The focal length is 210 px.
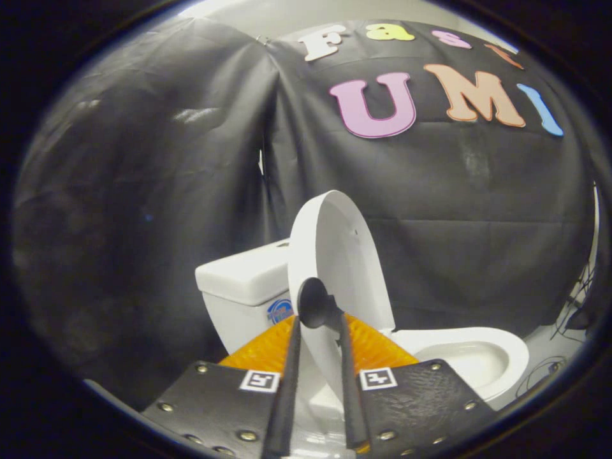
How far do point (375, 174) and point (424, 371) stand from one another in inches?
28.34

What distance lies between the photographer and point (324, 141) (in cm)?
75.1

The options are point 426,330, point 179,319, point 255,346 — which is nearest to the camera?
point 255,346

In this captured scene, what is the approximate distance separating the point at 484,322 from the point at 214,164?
45.68 inches

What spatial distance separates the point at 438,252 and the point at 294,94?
94.8 centimetres

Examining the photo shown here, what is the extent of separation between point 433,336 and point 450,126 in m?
0.759

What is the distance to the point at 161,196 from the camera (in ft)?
1.498

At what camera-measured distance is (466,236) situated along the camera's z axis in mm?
550

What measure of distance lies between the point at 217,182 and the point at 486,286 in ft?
3.223

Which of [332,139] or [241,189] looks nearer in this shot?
[241,189]

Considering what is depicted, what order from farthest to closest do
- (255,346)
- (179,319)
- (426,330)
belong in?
(179,319), (426,330), (255,346)

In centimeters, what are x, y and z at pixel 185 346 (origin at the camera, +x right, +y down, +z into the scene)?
(-35.0, 36.8, 42.6)

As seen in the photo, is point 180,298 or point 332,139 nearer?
point 180,298

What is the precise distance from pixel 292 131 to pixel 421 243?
0.672 metres

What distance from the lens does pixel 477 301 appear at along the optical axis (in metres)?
0.533

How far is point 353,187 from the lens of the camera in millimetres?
729

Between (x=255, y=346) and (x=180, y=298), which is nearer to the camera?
(x=255, y=346)

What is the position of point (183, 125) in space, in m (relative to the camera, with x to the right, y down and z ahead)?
(-0.392, -0.377, 0.493)

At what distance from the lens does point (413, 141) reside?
597mm

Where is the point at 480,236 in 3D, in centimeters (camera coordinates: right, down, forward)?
(58.2, 1.8, 52.3)

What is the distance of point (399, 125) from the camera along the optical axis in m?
0.603

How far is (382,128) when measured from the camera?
63.6cm

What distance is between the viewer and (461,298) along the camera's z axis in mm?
568
